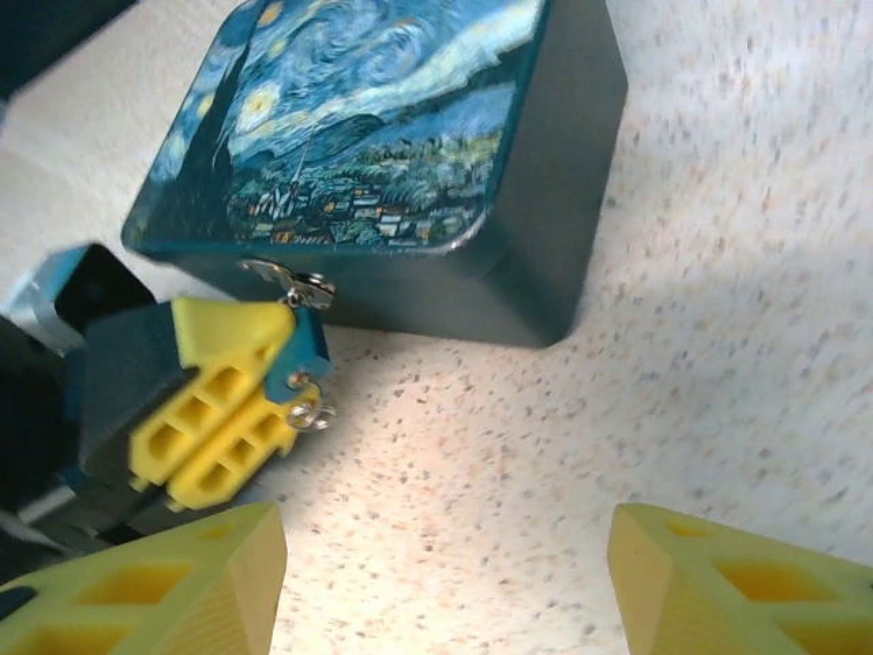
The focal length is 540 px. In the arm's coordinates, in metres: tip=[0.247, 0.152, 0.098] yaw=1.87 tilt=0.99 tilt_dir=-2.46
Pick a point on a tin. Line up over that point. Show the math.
Tin: pixel (394, 165)
Spot straight below the gripper: (590, 549)
Gap right in the picture ≈ -0.021 m
Gap up in the picture ≈ 0.098 m
Picture right, in the arm's axes = (cos(yaw), sin(yaw)) = (cos(1.87), sin(1.87)) = (-0.295, 0.956)
Picture up, in the arm's axes = (-sin(yaw), cos(yaw)) = (-0.956, -0.295)
Move = gap right · picture right + gap up · picture up = -0.021 · (-0.295, 0.956) + 0.098 · (-0.956, -0.295) = (-0.087, -0.049) m
Target = tip + move = (0.247, 0.152) + (-0.087, -0.049) = (0.160, 0.103) m
Length of the move = √((-0.087)² + (-0.049)²) = 0.100 m
Lined up before moving (within 0.02 m)? 0.100 ≥ 0.02, so no
